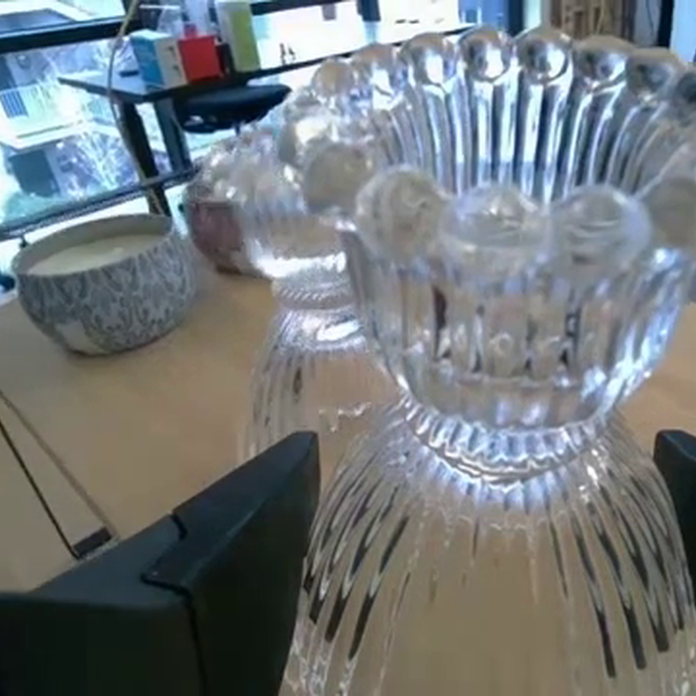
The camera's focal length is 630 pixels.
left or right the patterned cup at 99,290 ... left
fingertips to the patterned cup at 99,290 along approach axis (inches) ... 4.7
